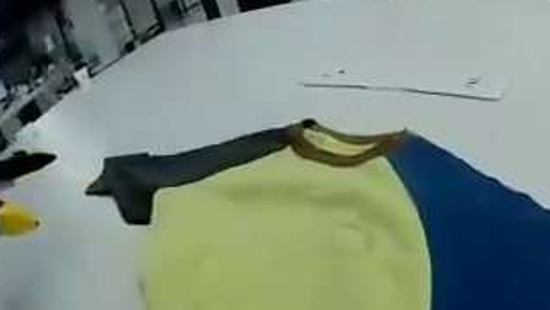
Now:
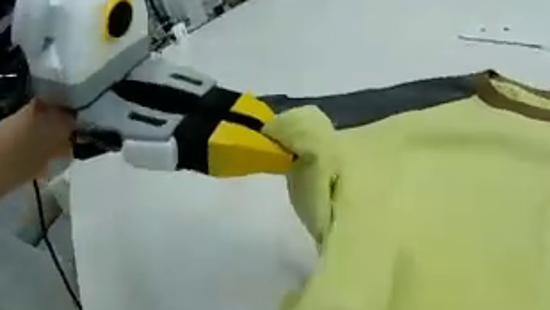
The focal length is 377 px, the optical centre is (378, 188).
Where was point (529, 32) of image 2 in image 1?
[362, 73]
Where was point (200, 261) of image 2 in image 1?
[73, 308]
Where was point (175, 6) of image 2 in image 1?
[87, 43]
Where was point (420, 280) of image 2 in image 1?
out of view
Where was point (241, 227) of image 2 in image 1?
[101, 278]
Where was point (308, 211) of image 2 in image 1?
moved
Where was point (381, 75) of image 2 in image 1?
[225, 130]
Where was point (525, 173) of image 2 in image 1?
[309, 221]
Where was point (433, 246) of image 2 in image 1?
[224, 291]
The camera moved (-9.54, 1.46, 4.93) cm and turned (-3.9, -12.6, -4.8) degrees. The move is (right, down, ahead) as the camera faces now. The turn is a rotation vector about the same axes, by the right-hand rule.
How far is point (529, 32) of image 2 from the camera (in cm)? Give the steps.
Match in image 1: (362, 73)
Lens distortion: too large to triangulate
Estimated depth ≈ 45.5 cm
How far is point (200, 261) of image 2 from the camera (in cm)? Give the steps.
Match in image 1: (73, 308)
Lens distortion: too large to triangulate
Estimated depth ≈ 28.7 cm
